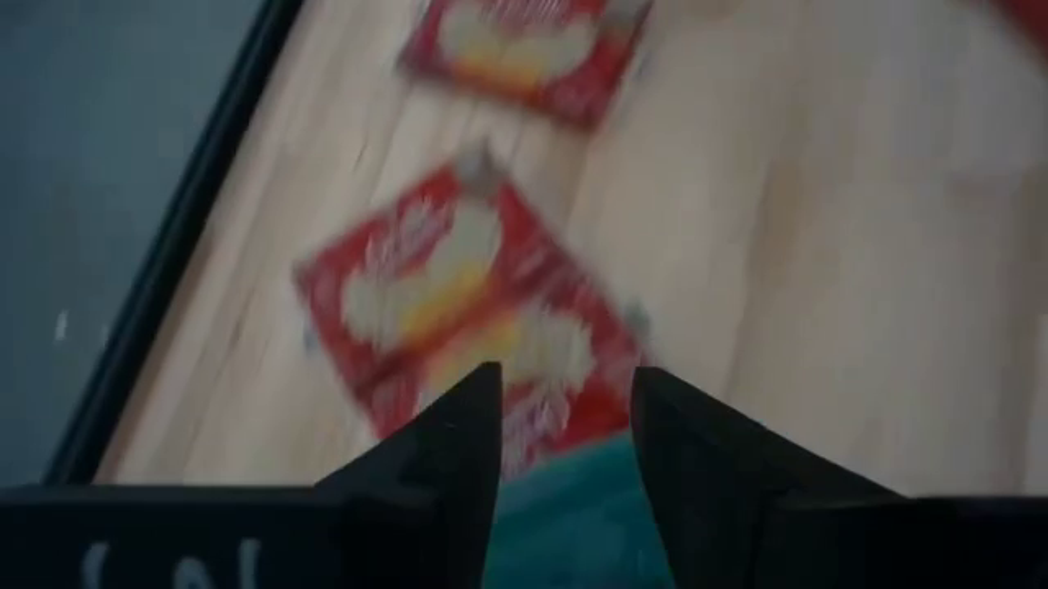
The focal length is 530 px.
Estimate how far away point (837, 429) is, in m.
0.27
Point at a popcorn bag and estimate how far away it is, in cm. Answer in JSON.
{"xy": [446, 288], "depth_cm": 31.8}
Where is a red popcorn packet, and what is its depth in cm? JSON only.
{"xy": [541, 51], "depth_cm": 35.8}
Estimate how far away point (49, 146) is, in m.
0.44
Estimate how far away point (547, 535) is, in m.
0.28
